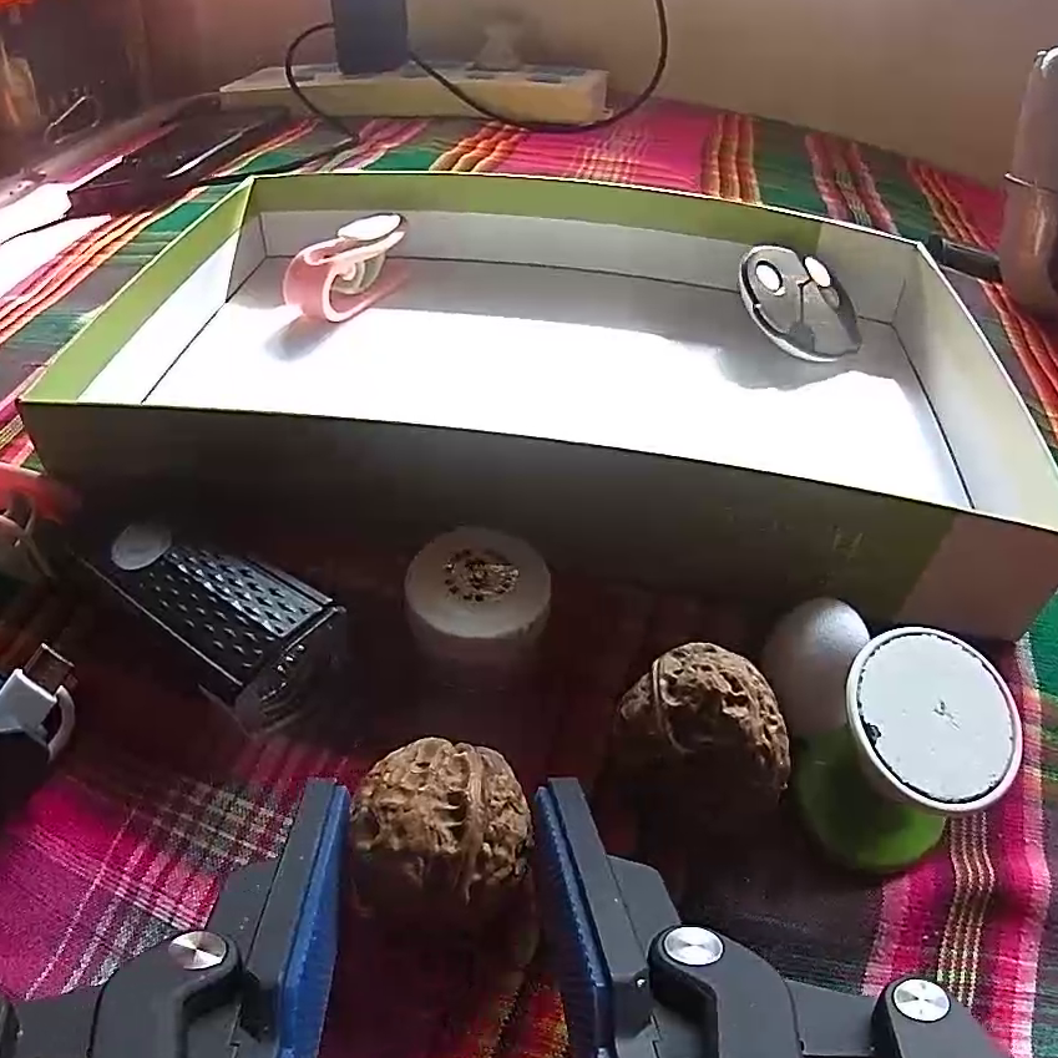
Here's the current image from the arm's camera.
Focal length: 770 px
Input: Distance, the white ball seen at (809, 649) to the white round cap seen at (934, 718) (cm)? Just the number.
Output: 2.6
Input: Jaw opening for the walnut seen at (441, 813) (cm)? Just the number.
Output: 2.6
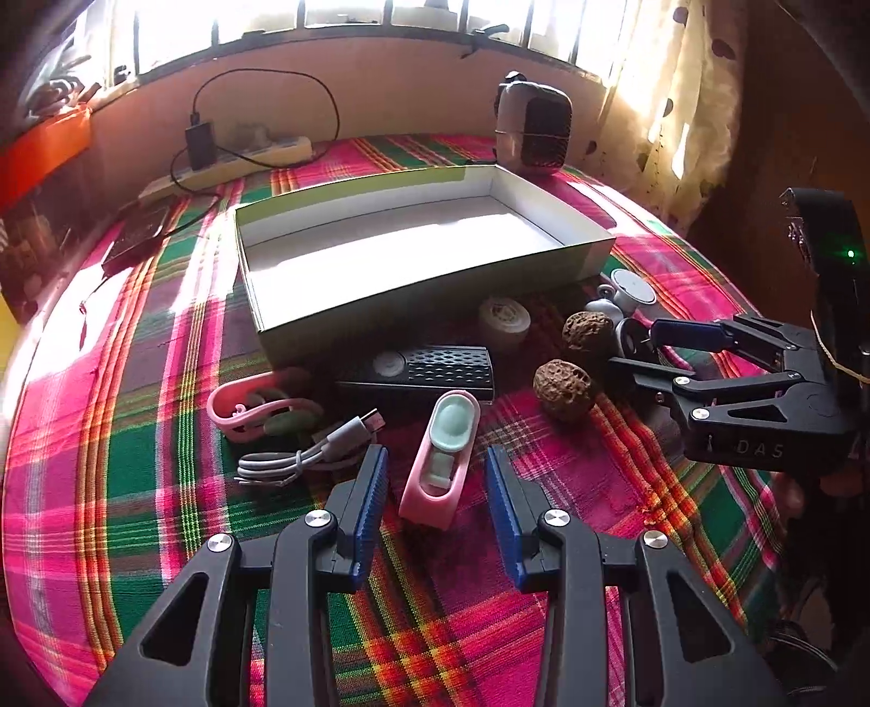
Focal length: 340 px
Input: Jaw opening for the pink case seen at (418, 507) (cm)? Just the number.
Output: 1.7
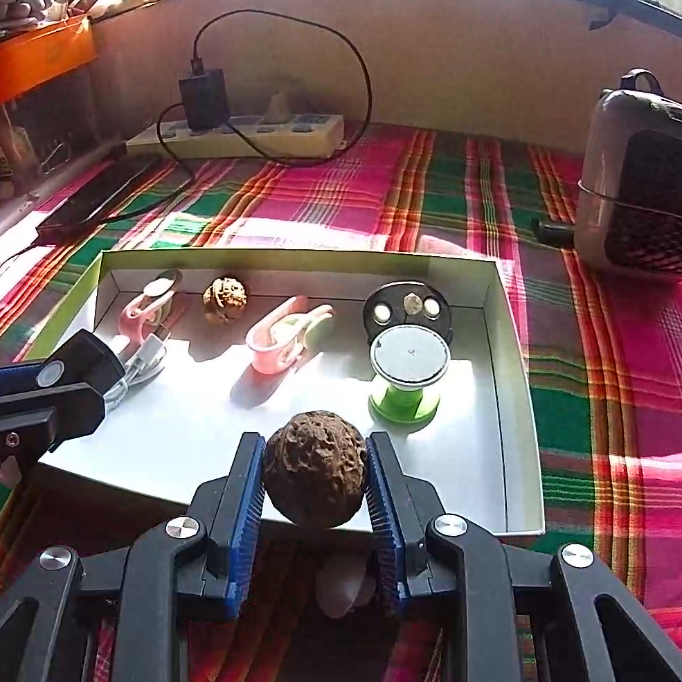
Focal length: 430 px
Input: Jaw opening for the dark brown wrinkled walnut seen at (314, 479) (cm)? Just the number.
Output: 2.6
